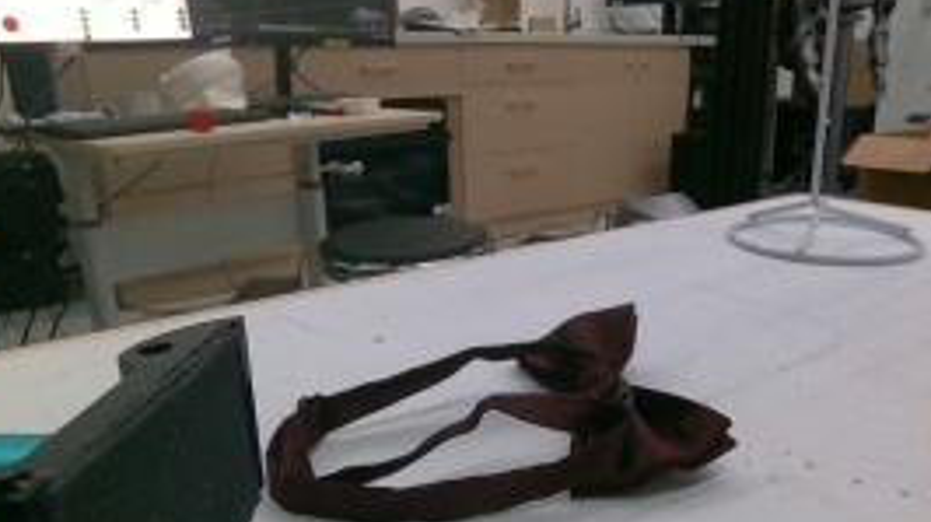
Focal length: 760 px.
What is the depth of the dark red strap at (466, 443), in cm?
25.5
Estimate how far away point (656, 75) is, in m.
3.320
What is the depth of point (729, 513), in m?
0.237
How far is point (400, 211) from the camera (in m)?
2.896
